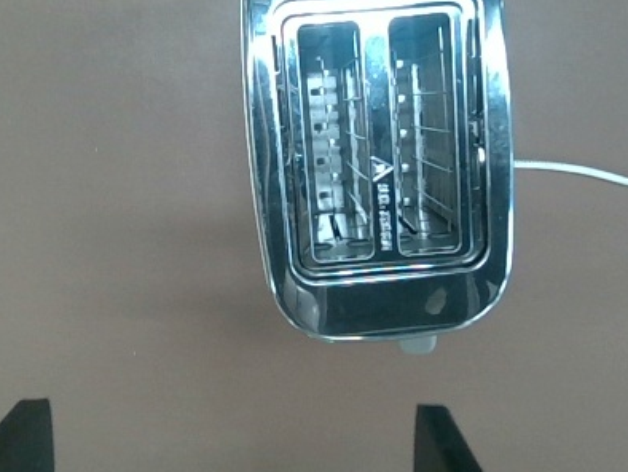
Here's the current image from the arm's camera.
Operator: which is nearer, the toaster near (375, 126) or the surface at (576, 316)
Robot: toaster near (375, 126)
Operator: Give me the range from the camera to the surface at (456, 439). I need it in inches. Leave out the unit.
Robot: 5.3
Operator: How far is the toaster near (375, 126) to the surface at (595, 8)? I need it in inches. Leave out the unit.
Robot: 11.5
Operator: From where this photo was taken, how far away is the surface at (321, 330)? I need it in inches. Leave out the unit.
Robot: 15.1
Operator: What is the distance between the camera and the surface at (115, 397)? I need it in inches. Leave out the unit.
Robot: 22.9
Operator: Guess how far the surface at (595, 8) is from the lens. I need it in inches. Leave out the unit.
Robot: 20.7
